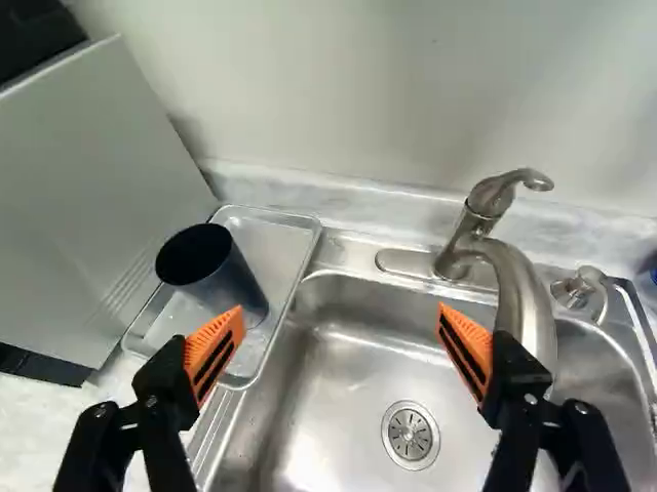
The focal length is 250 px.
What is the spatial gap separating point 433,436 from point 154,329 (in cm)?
54.8

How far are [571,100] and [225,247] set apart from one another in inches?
18.34

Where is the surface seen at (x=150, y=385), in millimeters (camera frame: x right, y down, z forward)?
(-79, 55, 103)

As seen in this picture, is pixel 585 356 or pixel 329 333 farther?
pixel 329 333

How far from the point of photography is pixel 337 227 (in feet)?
1.688

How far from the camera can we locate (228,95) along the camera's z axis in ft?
1.297

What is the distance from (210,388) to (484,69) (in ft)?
1.352

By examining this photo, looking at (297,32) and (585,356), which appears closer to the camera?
(297,32)

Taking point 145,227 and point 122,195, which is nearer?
point 122,195

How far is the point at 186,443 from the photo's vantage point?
12.34 inches

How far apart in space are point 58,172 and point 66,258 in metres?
0.099

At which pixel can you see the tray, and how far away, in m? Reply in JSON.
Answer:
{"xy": [275, 247], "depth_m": 0.489}

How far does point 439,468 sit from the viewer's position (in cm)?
44.7

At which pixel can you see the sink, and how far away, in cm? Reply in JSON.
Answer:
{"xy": [344, 374], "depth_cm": 54.0}

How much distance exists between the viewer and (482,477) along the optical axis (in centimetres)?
43.3

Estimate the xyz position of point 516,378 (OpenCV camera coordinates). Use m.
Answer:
(0.079, 0.054, 0.107)

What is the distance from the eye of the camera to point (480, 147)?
359 millimetres

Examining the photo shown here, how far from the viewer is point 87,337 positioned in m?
0.320

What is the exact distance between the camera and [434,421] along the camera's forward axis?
490 millimetres
